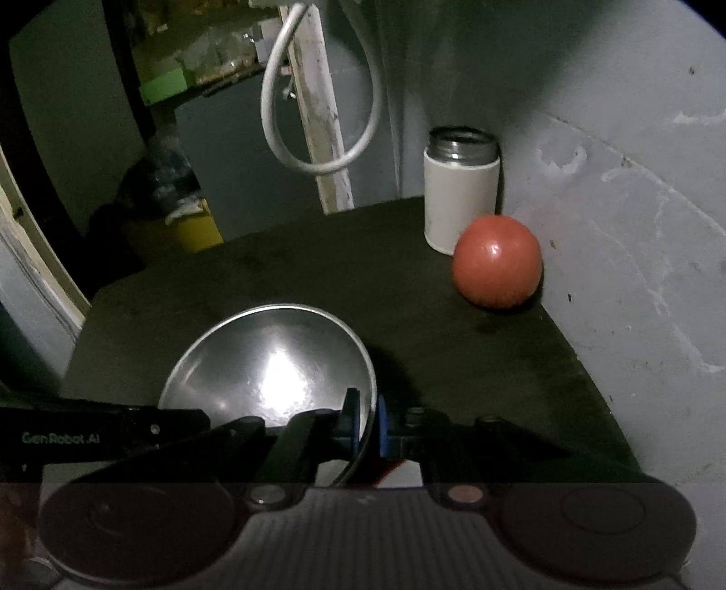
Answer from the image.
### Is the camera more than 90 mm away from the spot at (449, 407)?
Yes

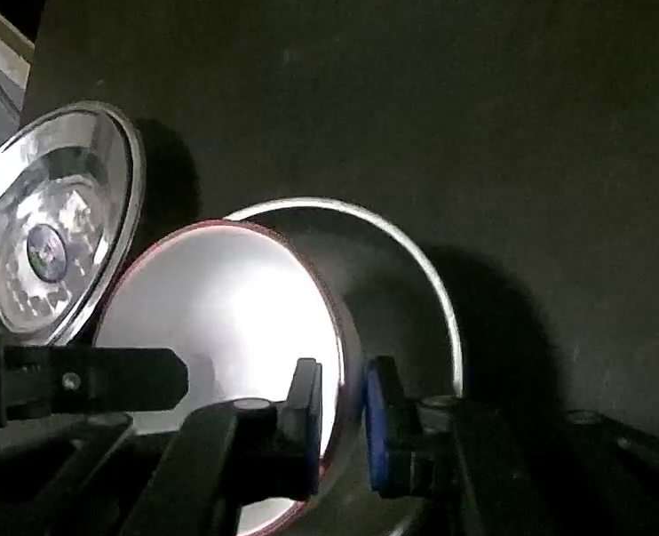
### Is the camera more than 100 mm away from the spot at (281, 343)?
Yes

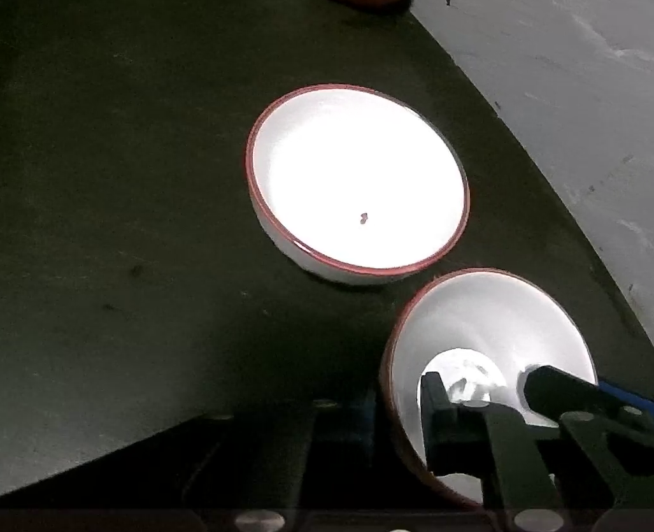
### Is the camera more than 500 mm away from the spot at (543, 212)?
No

